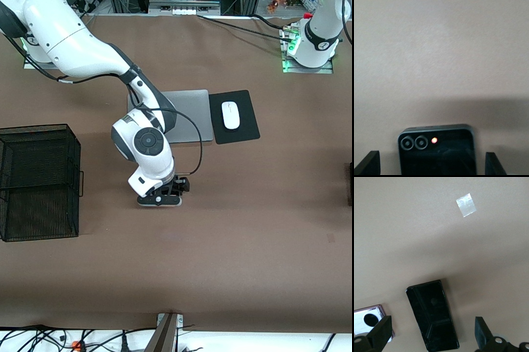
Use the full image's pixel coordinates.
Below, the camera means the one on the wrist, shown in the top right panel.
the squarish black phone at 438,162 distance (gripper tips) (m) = 0.009
